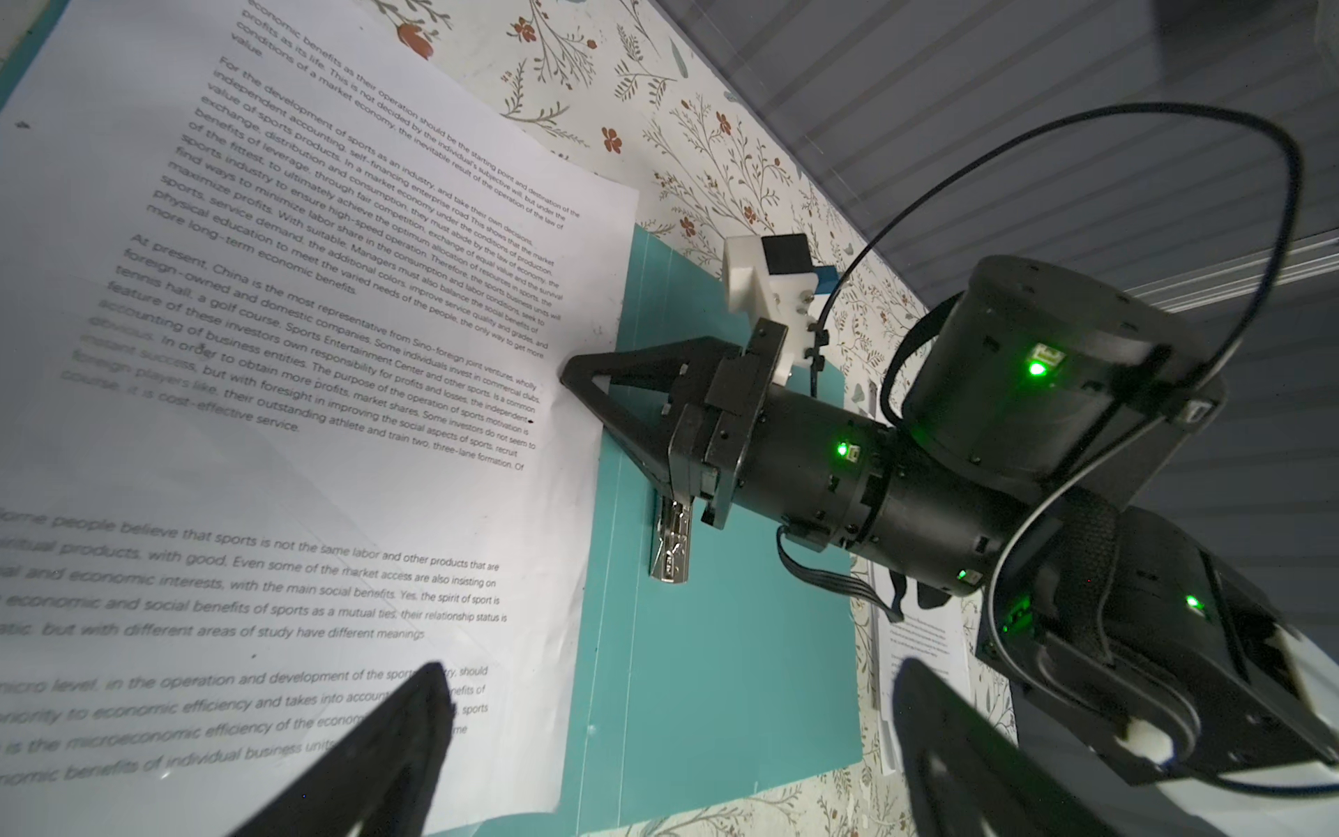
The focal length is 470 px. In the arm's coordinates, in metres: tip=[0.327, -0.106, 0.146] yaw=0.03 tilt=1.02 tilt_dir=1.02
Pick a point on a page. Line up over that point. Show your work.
Page: pixel (309, 271)
Spot straight below the gripper: (444, 641)
Offset right in the image ≈ -0.069 m
Offset up in the image ≈ 0.127 m
Image right, in the arm's axes = (cos(yaw), sin(yaw)) = (cos(0.03), sin(0.03)) = (1.000, 0.030)
Image up, in the arm's axes = (-sin(yaw), cos(yaw)) = (-0.030, 1.000)
Move = offset right · image right + offset up · image up = -0.069 · (1.000, 0.030) + 0.127 · (-0.030, 1.000) = (-0.073, 0.125) m
Target = tip + move = (0.327, -0.106) + (-0.073, 0.125) = (0.254, 0.019) m
Length of the move = √((-0.073)² + 0.125²) = 0.145 m
Lined up before the move (within 0.02 m)? 0.145 ≥ 0.02, so no
